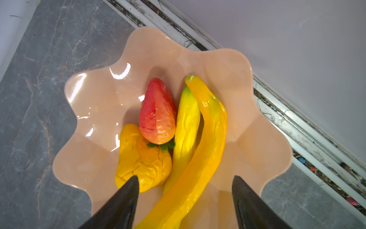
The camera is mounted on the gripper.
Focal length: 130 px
sideways offset of the red strawberry @ (157, 113) from fingertips - left 29 millimeters
jaw tip to the long yellow banana @ (205, 142) distance - 59 millimeters
fingertip line-up move for the peach wavy plate @ (99, 110) - left 109 millimeters / up 12 millimeters
the red strawberry @ (157, 113) approach depth from the jaw tips - 65 millimeters
